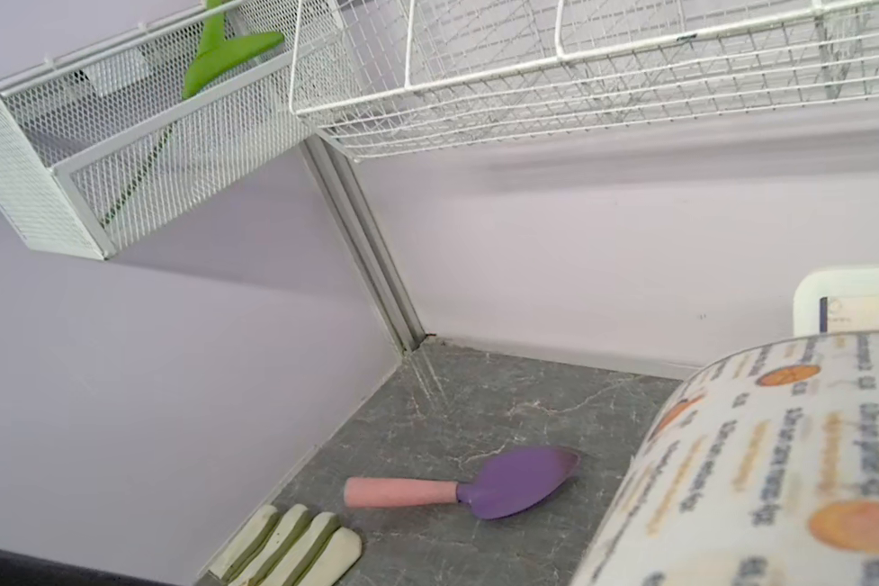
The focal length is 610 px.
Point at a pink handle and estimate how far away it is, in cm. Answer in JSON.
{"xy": [365, 491], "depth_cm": 53.6}
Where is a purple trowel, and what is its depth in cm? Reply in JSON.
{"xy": [521, 476], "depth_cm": 52.7}
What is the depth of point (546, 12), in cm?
46.7
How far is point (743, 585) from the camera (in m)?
0.080
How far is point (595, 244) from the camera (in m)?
0.563
